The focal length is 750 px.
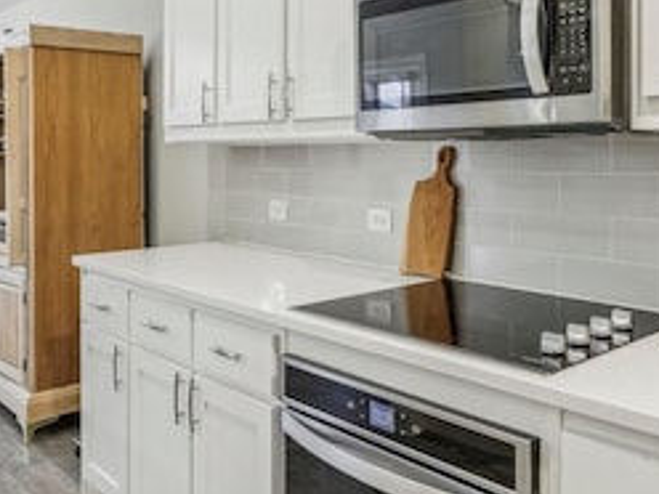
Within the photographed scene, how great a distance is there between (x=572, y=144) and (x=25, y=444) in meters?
3.03

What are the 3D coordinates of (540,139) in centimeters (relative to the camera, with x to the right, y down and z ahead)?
(60, -30, 202)

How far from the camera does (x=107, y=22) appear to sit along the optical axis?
4.59 meters

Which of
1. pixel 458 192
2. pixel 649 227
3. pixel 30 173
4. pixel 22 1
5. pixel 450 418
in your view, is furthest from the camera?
pixel 22 1

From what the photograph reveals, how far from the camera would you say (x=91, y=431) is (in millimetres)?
3115

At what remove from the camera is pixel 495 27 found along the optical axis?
1645mm

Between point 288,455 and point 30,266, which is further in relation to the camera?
point 30,266

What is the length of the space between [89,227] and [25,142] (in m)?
0.50

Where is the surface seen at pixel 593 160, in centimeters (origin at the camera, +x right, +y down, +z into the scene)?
(71, -23, 191)

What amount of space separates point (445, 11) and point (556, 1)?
34cm

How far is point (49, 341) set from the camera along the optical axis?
3.94 m

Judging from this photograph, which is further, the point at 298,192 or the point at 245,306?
the point at 298,192

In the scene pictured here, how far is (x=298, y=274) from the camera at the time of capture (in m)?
2.59

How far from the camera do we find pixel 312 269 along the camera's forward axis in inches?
106

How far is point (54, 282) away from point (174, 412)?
65.9 inches

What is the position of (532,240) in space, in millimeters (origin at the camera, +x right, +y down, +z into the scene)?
(594, -22, 2107)

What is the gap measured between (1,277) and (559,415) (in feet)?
11.7

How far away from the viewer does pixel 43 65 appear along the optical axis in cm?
374

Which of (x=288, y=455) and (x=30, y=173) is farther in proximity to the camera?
(x=30, y=173)

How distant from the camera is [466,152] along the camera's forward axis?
229cm

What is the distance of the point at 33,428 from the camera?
154 inches

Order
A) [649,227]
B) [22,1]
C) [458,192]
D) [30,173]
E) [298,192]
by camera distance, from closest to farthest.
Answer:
[649,227]
[458,192]
[298,192]
[30,173]
[22,1]

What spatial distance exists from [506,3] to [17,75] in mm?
3011
